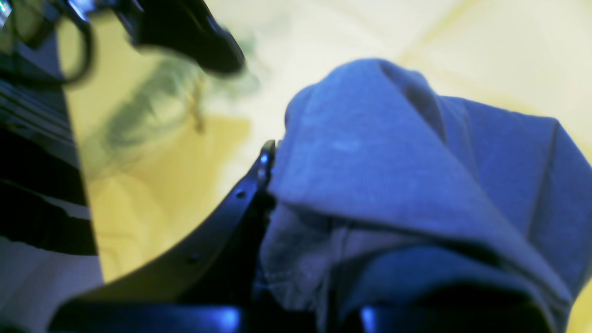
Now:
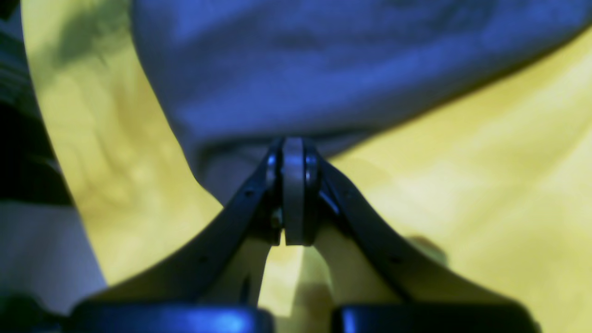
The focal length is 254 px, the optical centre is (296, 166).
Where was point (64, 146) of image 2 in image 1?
[106, 228]
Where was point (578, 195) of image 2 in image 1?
out of view
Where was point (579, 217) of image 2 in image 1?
out of view
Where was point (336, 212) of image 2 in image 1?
on the gripper
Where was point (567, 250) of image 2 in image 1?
out of view
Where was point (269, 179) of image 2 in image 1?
on the gripper
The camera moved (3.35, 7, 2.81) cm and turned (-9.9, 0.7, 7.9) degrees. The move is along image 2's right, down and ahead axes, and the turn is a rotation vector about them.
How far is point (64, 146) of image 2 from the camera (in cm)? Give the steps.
In image 1: (106, 228)
Lens distortion: small
With the camera's turn undone = (106, 228) rotated by (9.9, -0.7, -7.9) degrees = (115, 208)
Shift in y = 208 - 146 = 62 px
Pixels from centre = 208 - 166 = 42 px
Depth = (focal length * move down - pixels from centre * move ahead) / shift = (254 * 7 - 42 * 2.81) / 62 = (1778 - 118.02) / 62 = 1659.98 / 62 = 26.8 cm
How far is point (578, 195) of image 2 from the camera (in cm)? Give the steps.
In image 1: out of view, so can't triangulate
Depth by eye: about 12.8 cm
